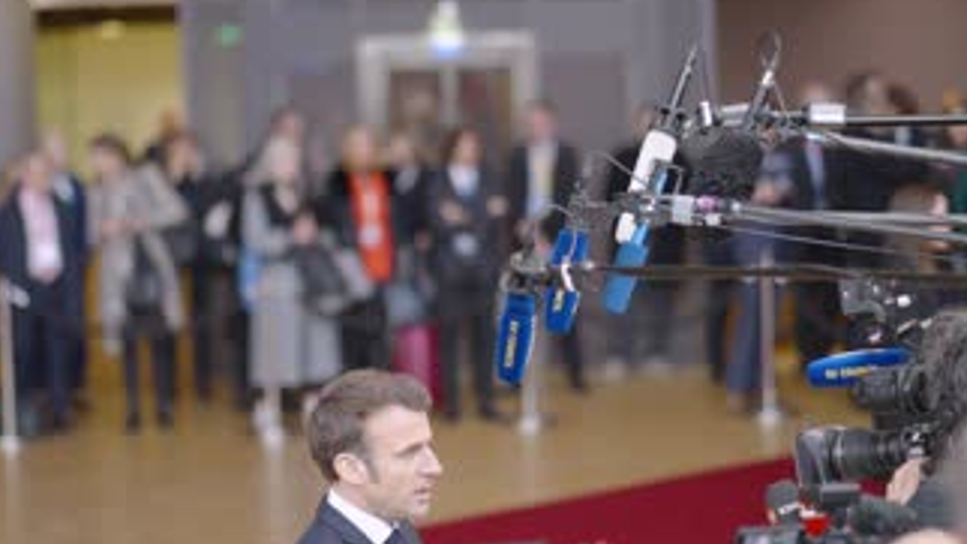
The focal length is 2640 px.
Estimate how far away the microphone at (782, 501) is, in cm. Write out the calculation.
Edges: (781, 479), (780, 522)
Real span parallel to the image plane: about 7.2 cm
Span in pixels = sqrt((781 - 780)^2 + (522 - 479)^2) = 43 px
Depth = focal length * real span / span in pixels = 2640 * 7.2 / 43 = 442.0 cm
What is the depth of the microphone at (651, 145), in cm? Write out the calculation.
Edges: (694, 45), (625, 243)
Real span parallel to the image plane: about 37.1 cm
Span in pixels = sqrt((694 - 625)^2 + (243 - 45)^2) = 210 px
Depth = focal length * real span / span in pixels = 2640 * 37.1 / 210 = 466.4 cm
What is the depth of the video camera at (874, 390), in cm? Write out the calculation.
Edges: (859, 279), (859, 482)
Real span parallel to the image plane: about 35.0 cm
Span in pixels = 482 - 279 = 203 px
Depth = focal length * real span / span in pixels = 2640 * 35.0 / 203 = 455.2 cm
